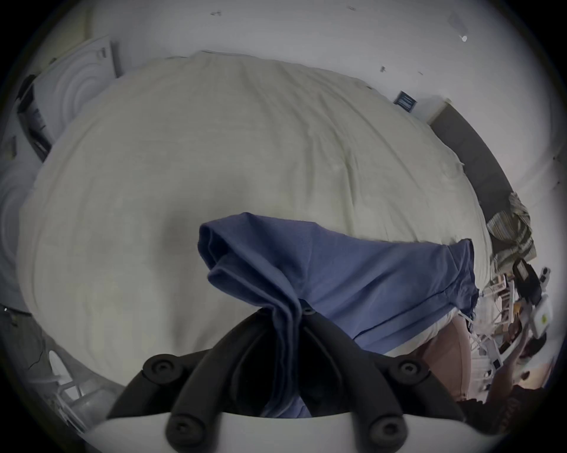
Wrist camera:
(1) Estimate, in the real 3D scene, the distance from the point at (431, 198) to the point at (154, 227). Measure in m.
Solution: 0.612 meters
(2) Estimate, in the real 3D scene, the distance from the point at (337, 106) to the point at (400, 105). Measure in m.
Solution: 0.953 meters
(3) Estimate, in the real 3D scene, the distance from the point at (260, 183) to the point at (300, 213). Measure in m.
Solution: 0.067 meters
(4) Please determine whether the point at (154, 227) is closer to the camera than the point at (431, 198).
Solution: yes
